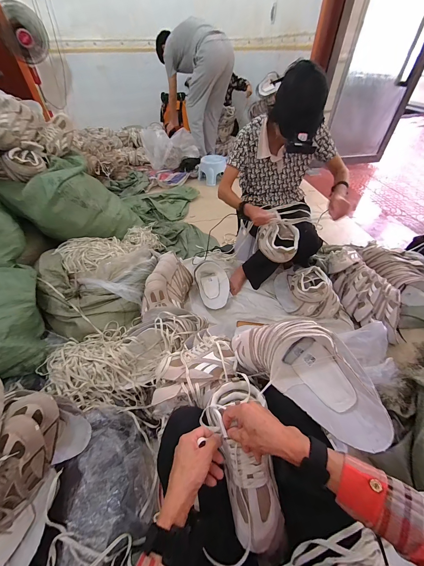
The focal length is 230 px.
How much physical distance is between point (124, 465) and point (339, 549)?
52.2 centimetres

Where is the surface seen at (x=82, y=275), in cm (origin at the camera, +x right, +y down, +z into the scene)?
(-62.9, -3.5, 110.0)

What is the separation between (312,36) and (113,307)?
106.58 inches

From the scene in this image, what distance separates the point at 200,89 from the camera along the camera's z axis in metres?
2.156

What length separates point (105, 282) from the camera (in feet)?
3.385

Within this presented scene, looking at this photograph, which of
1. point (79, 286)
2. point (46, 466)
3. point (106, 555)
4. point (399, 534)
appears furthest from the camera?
point (79, 286)

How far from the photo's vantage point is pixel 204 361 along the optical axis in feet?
1.965

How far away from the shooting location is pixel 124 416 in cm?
75.2

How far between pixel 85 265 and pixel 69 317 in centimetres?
26.8

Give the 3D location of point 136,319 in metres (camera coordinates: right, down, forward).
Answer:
(-0.348, 0.166, 1.039)

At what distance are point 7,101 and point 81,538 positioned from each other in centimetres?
160.1

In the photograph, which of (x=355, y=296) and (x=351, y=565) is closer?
(x=351, y=565)

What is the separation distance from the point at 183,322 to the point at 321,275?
0.628 m

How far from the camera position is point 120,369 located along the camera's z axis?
2.663ft

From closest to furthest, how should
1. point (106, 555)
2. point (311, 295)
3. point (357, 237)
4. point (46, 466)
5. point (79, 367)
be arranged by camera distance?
point (106, 555), point (46, 466), point (79, 367), point (311, 295), point (357, 237)

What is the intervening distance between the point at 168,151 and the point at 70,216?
1580 mm

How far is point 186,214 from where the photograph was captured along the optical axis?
1833 millimetres

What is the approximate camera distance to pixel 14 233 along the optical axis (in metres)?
1.005

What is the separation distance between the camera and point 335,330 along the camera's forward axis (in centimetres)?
104.3

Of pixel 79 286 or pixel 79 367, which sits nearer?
pixel 79 367

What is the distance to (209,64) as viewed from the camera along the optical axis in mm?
1986

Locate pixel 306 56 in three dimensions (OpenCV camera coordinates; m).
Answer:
(0.842, -2.020, 2.016)
